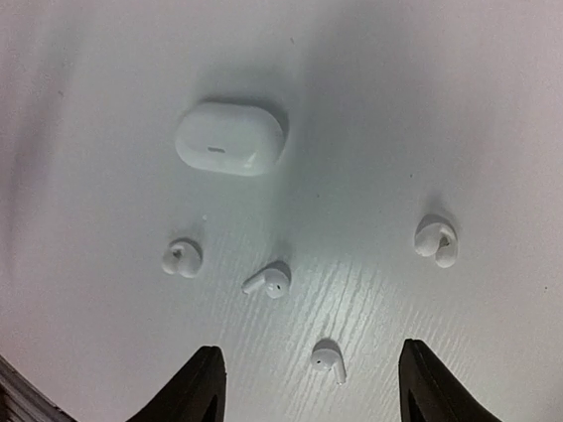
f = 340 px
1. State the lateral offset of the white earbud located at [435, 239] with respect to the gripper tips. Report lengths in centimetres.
right by 7.4
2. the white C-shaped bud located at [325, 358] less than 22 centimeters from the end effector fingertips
yes
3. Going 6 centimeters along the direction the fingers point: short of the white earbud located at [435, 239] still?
yes
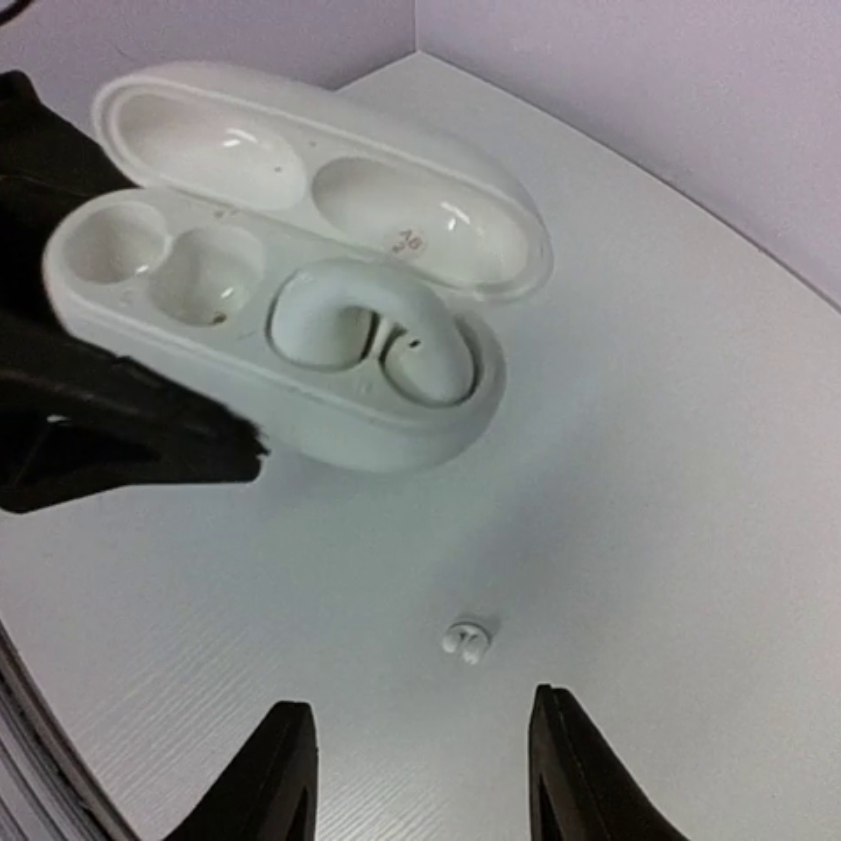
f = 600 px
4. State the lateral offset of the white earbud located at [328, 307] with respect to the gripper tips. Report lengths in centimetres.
left by 1.0
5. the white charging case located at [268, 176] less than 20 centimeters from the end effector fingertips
yes
